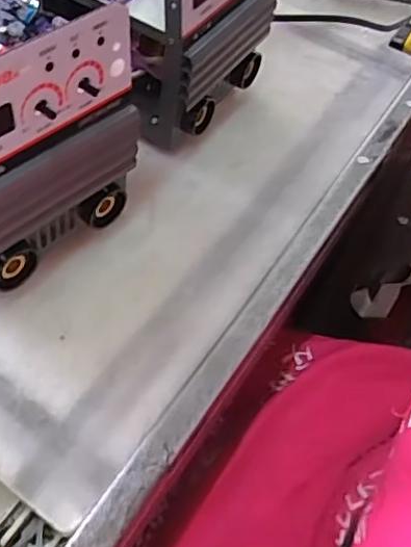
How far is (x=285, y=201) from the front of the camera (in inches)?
22.20

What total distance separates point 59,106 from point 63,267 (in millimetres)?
141

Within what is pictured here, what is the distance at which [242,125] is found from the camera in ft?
2.019

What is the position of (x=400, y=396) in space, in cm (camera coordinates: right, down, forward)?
(16.9, 10.6, 59.5)

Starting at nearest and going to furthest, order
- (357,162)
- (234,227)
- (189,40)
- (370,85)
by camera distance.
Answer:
(189,40) → (234,227) → (357,162) → (370,85)

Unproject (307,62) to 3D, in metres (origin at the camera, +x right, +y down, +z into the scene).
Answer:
(0.111, -0.229, 0.682)

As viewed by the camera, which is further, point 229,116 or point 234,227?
point 229,116

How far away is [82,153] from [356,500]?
297 mm

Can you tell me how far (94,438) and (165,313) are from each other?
0.105 meters

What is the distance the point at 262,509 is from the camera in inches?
22.53

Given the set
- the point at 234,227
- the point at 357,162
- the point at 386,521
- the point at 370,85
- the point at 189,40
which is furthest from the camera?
the point at 370,85

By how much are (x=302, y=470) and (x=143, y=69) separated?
38.1 centimetres

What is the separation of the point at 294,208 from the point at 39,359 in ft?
0.834

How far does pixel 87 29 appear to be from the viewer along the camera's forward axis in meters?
0.359

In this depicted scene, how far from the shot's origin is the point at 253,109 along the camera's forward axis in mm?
628

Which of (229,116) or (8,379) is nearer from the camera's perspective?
(8,379)

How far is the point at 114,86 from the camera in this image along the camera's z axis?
1.340 feet

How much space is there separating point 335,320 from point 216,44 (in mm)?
763

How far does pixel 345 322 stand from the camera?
120.2cm

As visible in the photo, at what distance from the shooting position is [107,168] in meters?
0.449

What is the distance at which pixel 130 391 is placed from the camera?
1.442 feet

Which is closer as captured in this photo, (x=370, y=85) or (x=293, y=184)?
(x=293, y=184)

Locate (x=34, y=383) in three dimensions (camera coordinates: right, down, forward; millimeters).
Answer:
(-115, 73, 431)
